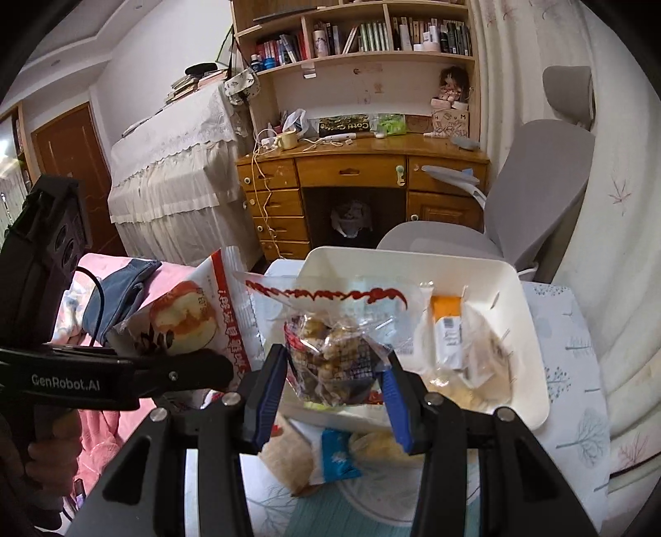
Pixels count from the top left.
How long would a straight line from the blue packet located at 337,454 to the white bin located at 525,322 be?
Approximately 270mm.
Work out how far the spot at pixel 379,115 is from the spot at pixel 266,138.
Approximately 655mm.
Say the depth of the white bin located at 525,322.
Approximately 246mm.
Check whether the distance from the camera to the blue packet located at 337,454 is below 500mm.
Yes.
How far away from the viewer does the spot at pixel 433,214 sit?
Approximately 1020mm.
Let me know the depth of the spot at pixel 266,138.
Approximately 1211mm.
Let me know whether the spot at pixel 475,352 is farther from the camera than 180mm.
Yes.
Compare the depth of the spot at pixel 379,115 and the spot at pixel 192,240. Which is farther?
The spot at pixel 192,240.
